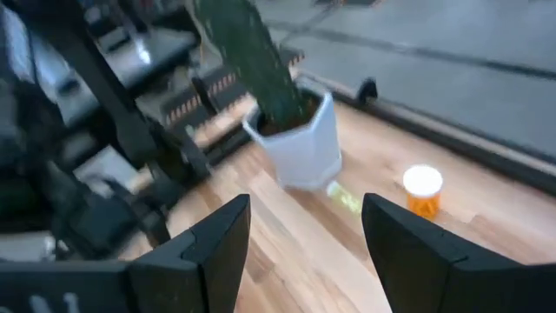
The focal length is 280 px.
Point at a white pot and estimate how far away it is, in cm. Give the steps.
Position in the image: (300, 148)
Opposite edges: (272, 162), (335, 121)
Size in pixels = √((335 − 272)² + (162 − 121)²) = 75 px
Real size ≈ 11.8 cm
Distance from the camera = focal length × real size / size in pixels = 280 × 11.8 / 75 = 44.1 cm
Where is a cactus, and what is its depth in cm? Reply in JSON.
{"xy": [253, 61], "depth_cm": 34.5}
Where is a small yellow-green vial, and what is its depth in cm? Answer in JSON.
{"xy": [347, 199], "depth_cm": 45.3}
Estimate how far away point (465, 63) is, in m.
1.93
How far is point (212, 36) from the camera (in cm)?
31.9
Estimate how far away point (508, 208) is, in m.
0.36
